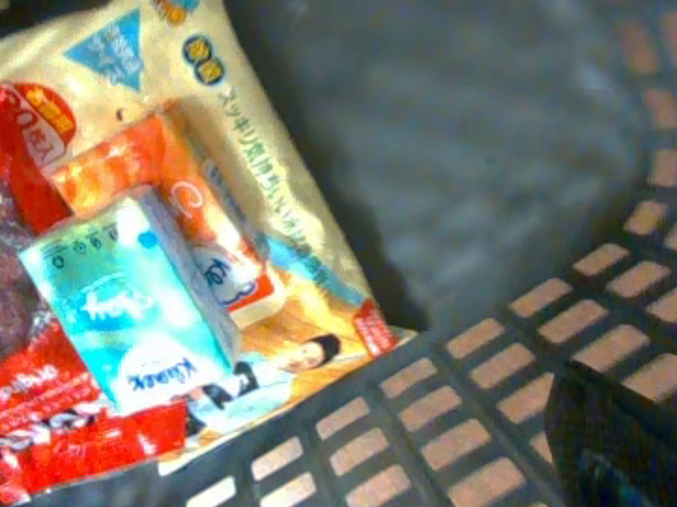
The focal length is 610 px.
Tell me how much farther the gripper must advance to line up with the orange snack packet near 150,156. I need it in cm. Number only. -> 13.6
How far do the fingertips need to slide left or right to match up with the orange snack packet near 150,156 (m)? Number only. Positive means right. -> -0.038
